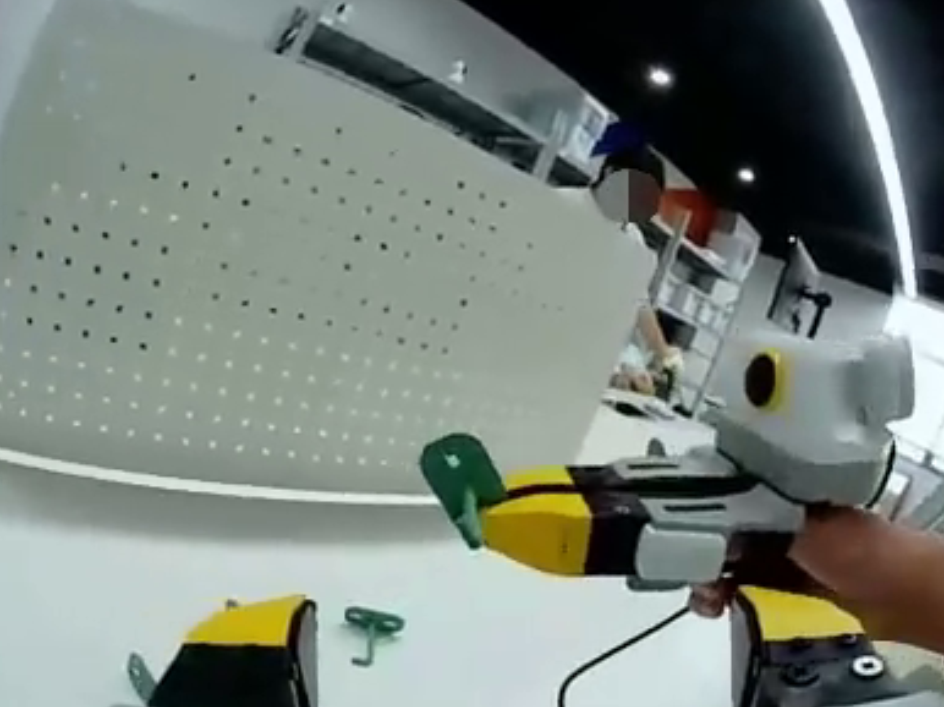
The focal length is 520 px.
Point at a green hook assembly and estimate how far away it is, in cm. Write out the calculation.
Pixel: (460, 483)
Edge pixels: (440, 504), (495, 468)
Size in the image = sqrt((495 - 440)^2 + (504 - 468)^2) = 66 px
Actual size: about 2.5 cm
Depth = focal length * actual size / size in the image = 520 * 2.5 / 66 = 19.7 cm
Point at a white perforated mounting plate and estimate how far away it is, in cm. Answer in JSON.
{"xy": [258, 275], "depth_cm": 37.3}
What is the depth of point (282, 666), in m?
0.074
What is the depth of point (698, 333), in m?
4.870
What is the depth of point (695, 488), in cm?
21.2
